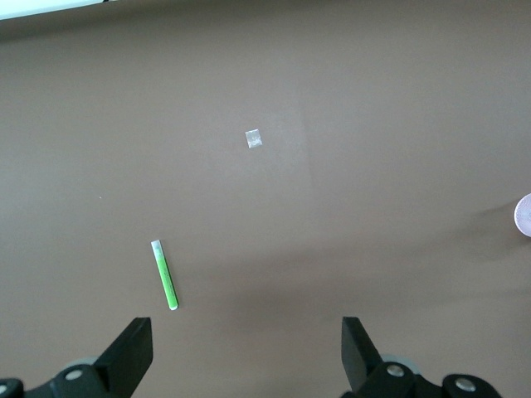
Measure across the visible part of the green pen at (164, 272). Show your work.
Real span ≈ 13.1 cm
Edge pixels: (155, 241), (175, 309)
Span in pixels = sqrt((175 - 155)^2 + (309 - 241)^2) = 71 px
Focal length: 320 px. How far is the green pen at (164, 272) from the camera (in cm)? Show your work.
Distance from the camera = focal length * real span / span in pixels = 320 * 13.1 / 71 = 59.0 cm
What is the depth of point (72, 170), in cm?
59.3
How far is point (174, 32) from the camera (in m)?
0.570
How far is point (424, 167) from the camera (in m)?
0.563
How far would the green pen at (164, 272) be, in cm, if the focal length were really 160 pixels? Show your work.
Distance from the camera = focal length * real span / span in pixels = 160 * 13.1 / 71 = 29.5 cm
